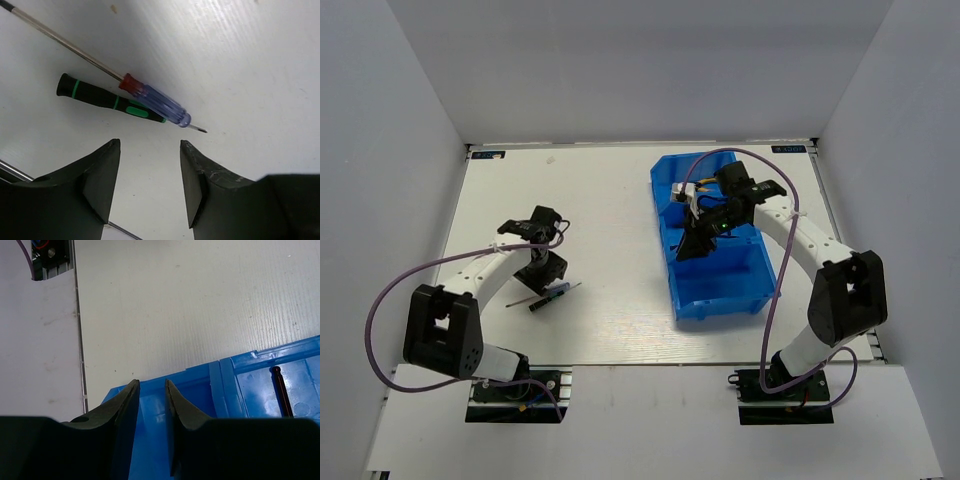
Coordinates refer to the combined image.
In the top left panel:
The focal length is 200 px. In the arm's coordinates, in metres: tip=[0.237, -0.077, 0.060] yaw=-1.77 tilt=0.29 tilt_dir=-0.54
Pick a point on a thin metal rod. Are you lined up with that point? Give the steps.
Thin metal rod: at (14, 170)
Where the gripper would land: (146, 114)
Error right in the picture ≈ -0.163 m
Error up in the picture ≈ -0.086 m
Picture right, in the arm's axes = (cos(yaw), sin(yaw)) = (cos(-1.77), sin(-1.77)) = (-0.198, -0.980)
Picture up, in the arm's axes = (-sin(yaw), cos(yaw)) = (0.980, -0.198)
Move = error right × picture right + error up × picture up = -0.163 × (-0.198, -0.980) + (-0.086) × (0.980, -0.198) = (-0.052, 0.177) m
Target = tip + move = (0.237, -0.077) + (-0.052, 0.177) = (0.185, 0.100) m
Length of the move = √((-0.052)² + 0.177²) = 0.184 m
Lined up (within 0.02 m)? 0.184 ≥ 0.02, so no
